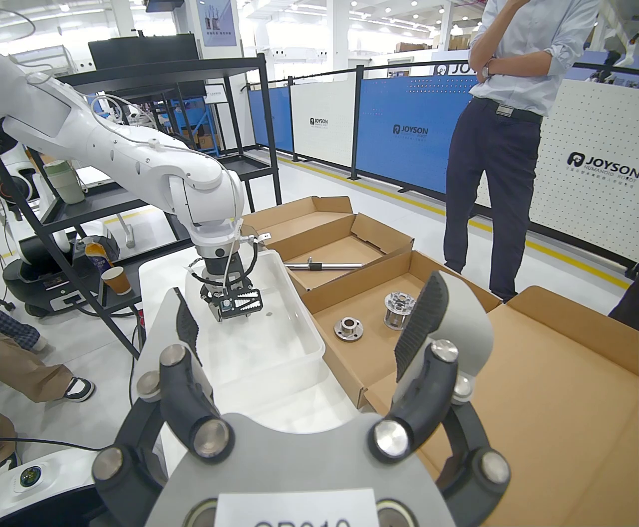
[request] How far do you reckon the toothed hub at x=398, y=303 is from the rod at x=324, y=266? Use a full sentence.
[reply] The toothed hub at x=398, y=303 and the rod at x=324, y=266 are 23.1 cm apart.
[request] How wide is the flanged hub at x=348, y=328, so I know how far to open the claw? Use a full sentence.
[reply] Side to side, the width of the flanged hub at x=348, y=328 is about 5.4 cm.
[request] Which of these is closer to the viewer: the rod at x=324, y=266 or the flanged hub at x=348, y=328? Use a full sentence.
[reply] Of the rod at x=324, y=266 and the flanged hub at x=348, y=328, nearest the camera position is the flanged hub.
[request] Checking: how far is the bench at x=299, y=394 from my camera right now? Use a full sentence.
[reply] In camera coordinates, the bench at x=299, y=394 has a depth of 36.8 cm.
